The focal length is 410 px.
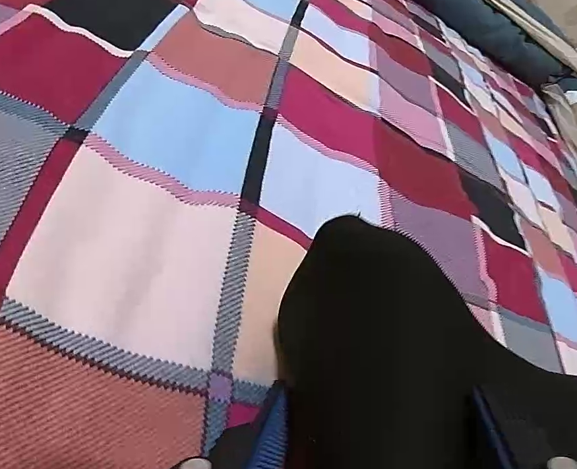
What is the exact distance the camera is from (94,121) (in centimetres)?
13.3

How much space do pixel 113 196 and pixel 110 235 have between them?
1.5 cm

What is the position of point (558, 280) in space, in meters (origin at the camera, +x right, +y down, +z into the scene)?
(0.212, 0.032, 0.267)

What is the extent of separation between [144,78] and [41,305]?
0.349 ft

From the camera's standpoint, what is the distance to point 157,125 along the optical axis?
0.15 meters

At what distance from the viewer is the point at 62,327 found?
3.61 inches

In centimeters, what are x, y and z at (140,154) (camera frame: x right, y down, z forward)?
(-5.4, -2.9, 13.6)

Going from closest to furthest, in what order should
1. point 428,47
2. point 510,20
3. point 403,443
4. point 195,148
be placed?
1. point 403,443
2. point 195,148
3. point 428,47
4. point 510,20

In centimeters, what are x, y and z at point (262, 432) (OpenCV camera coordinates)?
(-0.8, 4.6, 8.7)

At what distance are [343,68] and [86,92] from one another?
0.18m

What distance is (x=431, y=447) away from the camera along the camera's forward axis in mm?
84

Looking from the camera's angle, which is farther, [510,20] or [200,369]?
[510,20]

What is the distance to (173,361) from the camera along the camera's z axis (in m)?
0.10

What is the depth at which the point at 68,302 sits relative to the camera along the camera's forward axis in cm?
9.6

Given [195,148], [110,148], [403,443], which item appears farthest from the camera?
[195,148]

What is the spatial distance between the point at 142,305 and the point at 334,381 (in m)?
0.06

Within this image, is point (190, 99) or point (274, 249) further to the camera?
point (190, 99)

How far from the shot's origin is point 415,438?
0.09 m

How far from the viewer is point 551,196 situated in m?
0.40

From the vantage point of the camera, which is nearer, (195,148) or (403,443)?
(403,443)

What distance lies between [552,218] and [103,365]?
41.5 cm

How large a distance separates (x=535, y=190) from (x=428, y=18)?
36.8 cm

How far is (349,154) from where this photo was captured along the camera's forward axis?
0.20 meters
